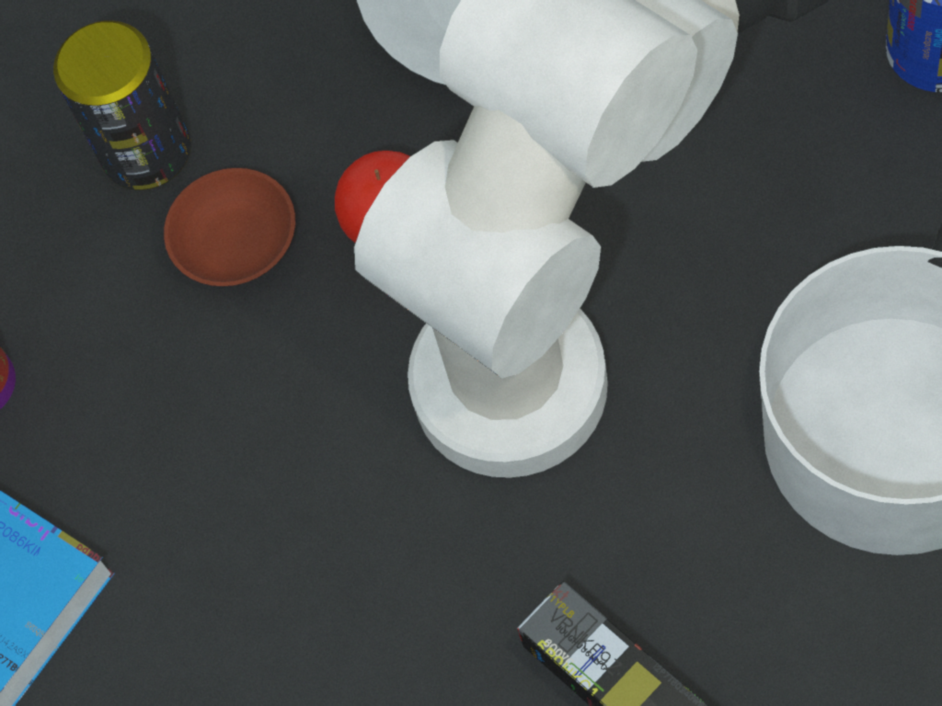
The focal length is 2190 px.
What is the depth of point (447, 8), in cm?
157.2
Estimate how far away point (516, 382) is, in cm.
135.0
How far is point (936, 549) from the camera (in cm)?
136.2
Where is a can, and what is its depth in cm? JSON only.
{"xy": [122, 104], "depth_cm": 144.2}
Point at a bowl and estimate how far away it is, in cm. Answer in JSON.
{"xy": [229, 227], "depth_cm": 151.7}
